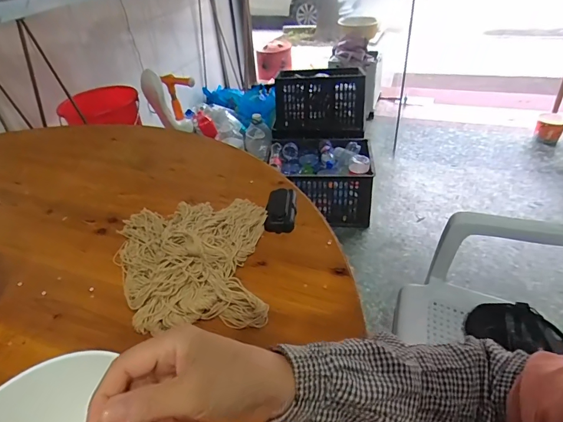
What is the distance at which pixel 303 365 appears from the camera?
0.27 m

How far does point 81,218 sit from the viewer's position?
71.2 centimetres

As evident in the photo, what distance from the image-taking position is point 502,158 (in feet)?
7.31

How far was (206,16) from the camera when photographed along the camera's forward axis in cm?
239.7

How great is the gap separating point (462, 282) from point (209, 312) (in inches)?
51.78

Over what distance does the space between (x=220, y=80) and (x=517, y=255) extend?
2.15 m

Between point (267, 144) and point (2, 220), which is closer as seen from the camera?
point (2, 220)

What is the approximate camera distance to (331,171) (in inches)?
67.94

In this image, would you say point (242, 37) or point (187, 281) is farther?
point (242, 37)

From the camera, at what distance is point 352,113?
1.91 metres

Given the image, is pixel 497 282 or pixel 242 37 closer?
pixel 497 282

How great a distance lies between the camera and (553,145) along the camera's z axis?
225.6cm

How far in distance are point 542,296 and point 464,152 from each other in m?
1.08

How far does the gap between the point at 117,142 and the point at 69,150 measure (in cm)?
11.0

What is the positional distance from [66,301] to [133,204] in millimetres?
232

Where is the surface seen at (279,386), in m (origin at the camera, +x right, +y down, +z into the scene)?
(-0.001, 0.119, 0.262)

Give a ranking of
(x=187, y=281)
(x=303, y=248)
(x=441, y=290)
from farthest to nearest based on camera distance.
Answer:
(x=441, y=290)
(x=303, y=248)
(x=187, y=281)

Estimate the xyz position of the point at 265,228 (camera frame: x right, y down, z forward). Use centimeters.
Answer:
(-2.7, 3.0, 65.1)

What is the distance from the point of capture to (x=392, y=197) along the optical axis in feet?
6.42

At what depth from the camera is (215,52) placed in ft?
8.54

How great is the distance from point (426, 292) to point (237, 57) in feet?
7.28

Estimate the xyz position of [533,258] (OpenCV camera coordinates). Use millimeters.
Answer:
(1020, 192, 1562)

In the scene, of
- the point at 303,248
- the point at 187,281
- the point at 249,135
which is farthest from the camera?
the point at 249,135
